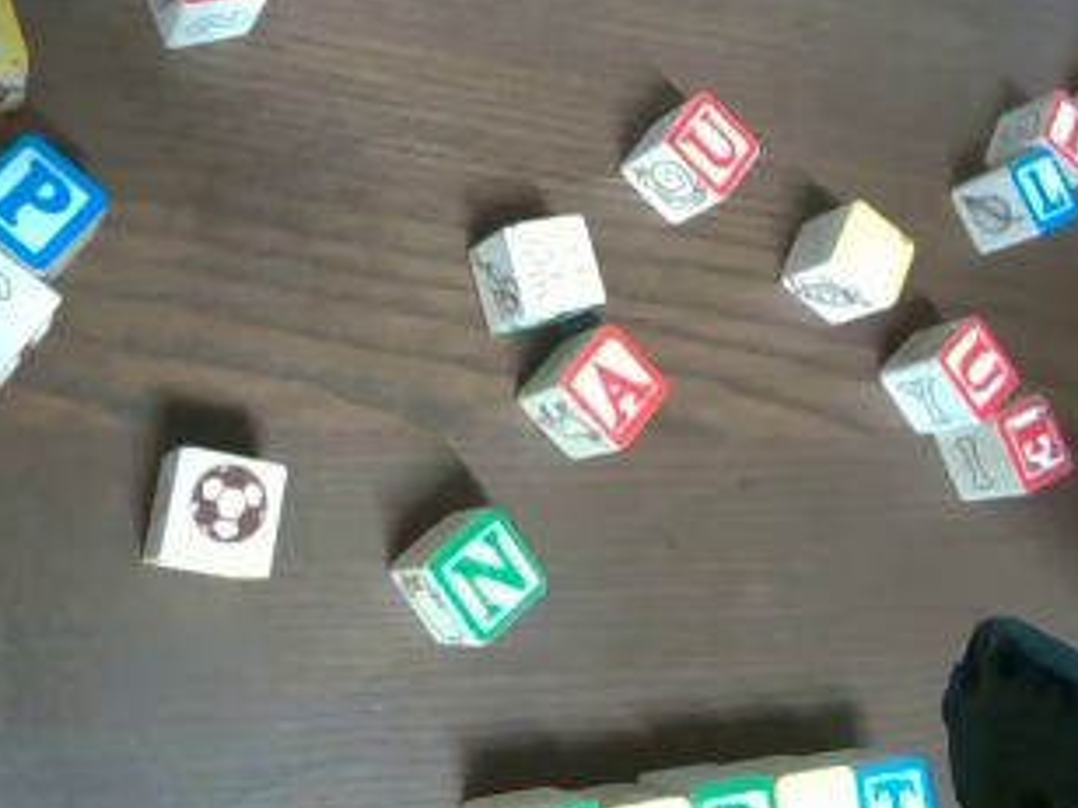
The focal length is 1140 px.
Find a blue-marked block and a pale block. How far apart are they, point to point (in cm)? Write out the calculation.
Blue-marked block: at (36, 208), depth ~ 30.7 cm
Pale block: at (845, 271), depth ~ 40.6 cm
Difference across the image ~ 25.9 cm
Depth difference = 40.6 - 30.7 = 9.9 cm
Total distance = sqrt(difference across the image**2 + depth difference**2) = sqrt(25.9**2 + 9.9**2) = 27.7 cm
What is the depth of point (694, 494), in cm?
39.4
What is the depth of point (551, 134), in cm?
41.1
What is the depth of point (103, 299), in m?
0.34
